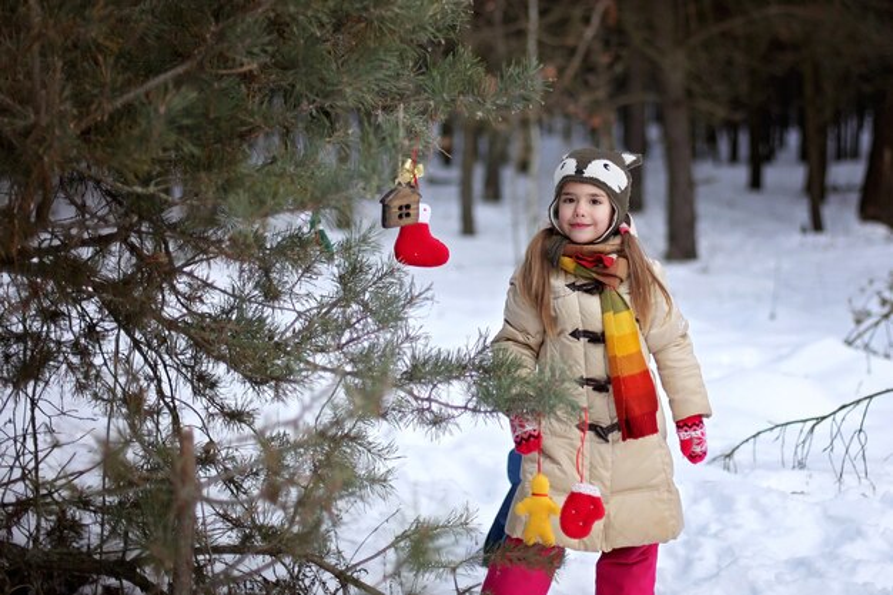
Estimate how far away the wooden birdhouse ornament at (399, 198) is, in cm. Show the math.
Opposite edges: (406, 159), (399, 227)
Actual span ≈ 17.0 cm
Apparent span = √((406 - 399)² + (227 - 159)²) = 68 px
Focal length ≈ 1070 px
Distance from the camera = focal length · actual span / apparent span = 1070 · 17.0 / 68 = 267.5 cm
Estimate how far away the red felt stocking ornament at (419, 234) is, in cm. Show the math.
Opposite edges: (421, 203), (421, 267)
Actual span ≈ 16.9 cm
Apparent span = 267 - 203 = 64 px
Distance from the camera = focal length · actual span / apparent span = 1070 · 16.9 / 64 = 282.5 cm
